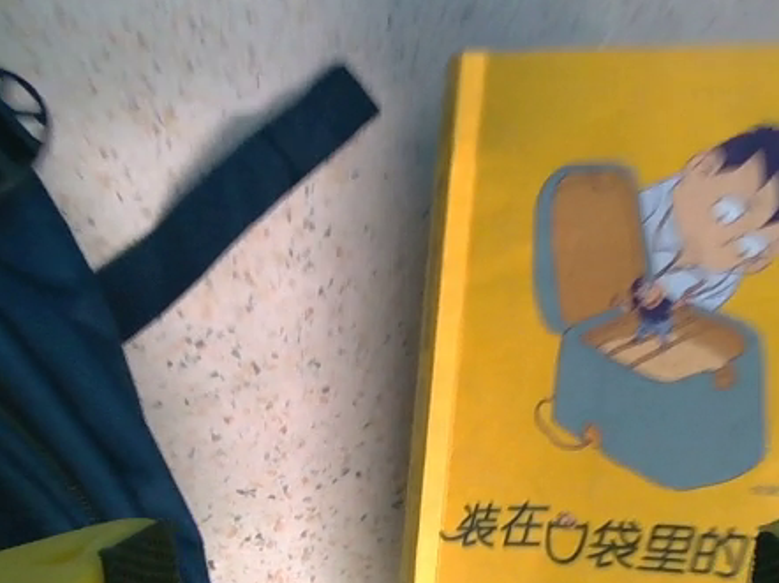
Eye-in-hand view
Query: If the robot's leftward approach in the camera view was meant to end in line with the book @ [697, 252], which error did it make, stopped short or overshot?
1) overshot 2) stopped short
Result: 1
Query: Which side of the book do I put my fingers on to slide it closer to the gripper, left or right, in the camera view?
1) right 2) left
Result: 1
Query: Between saying the backpack @ [18, 439] is on the photo's right and saying it is on the photo's left, which is the mistake, the first or the second?
1) the second 2) the first
Result: 2
